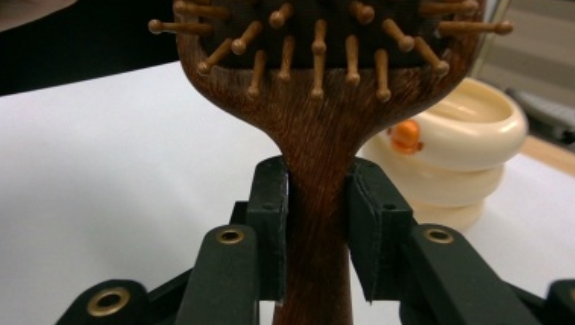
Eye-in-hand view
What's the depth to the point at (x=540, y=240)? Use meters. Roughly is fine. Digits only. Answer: 0.26
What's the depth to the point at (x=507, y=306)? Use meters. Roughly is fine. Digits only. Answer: 0.05
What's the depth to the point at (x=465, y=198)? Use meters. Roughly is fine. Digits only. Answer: 0.22
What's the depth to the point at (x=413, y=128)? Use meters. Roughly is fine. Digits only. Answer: 0.20
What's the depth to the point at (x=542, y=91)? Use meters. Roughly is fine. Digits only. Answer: 1.20
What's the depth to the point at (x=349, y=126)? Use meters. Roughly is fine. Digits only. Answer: 0.08
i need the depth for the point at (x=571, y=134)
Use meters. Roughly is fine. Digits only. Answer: 1.56
